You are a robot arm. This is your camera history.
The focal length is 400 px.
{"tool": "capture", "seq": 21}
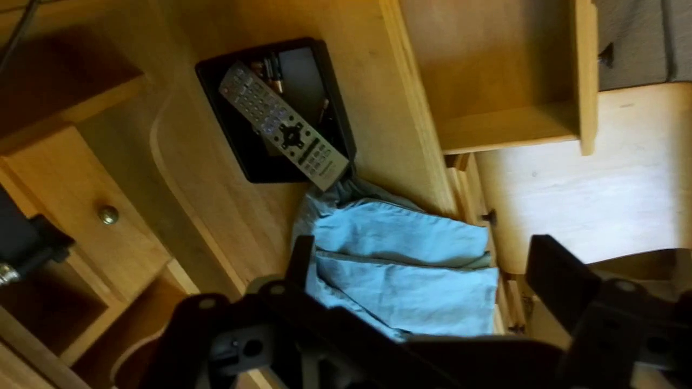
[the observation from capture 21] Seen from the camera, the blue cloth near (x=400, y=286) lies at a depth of five hundred eighty-nine millimetres.
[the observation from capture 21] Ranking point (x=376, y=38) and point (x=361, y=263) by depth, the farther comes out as point (x=361, y=263).
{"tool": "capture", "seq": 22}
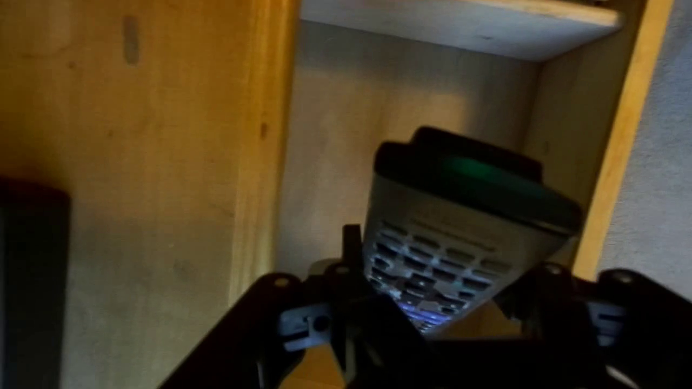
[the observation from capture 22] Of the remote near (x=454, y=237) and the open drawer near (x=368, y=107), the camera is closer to the remote.
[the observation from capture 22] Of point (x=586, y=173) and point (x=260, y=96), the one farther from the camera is point (x=586, y=173).
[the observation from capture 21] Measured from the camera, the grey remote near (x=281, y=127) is four hundred sixty-five millimetres away.
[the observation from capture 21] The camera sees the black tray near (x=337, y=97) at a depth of four hundred sixty-five millimetres.
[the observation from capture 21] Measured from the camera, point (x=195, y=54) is five hundred nineteen millimetres away.
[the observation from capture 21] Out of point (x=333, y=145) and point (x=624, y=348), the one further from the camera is point (x=333, y=145).
